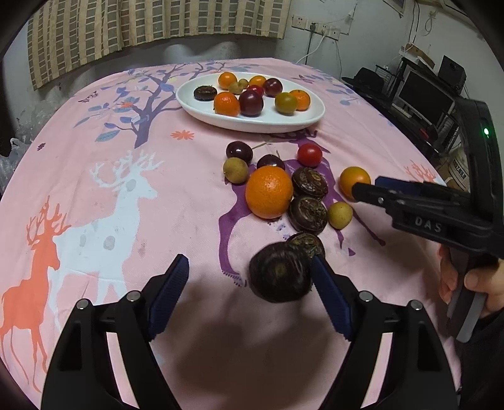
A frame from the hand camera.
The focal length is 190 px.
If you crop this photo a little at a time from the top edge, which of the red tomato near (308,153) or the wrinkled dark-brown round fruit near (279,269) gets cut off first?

the red tomato

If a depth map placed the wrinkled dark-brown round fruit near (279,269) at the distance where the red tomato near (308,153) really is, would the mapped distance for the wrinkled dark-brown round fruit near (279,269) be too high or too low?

too high

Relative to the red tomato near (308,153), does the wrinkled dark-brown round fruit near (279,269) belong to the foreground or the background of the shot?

the foreground

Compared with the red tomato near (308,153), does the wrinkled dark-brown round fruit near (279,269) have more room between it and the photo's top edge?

yes

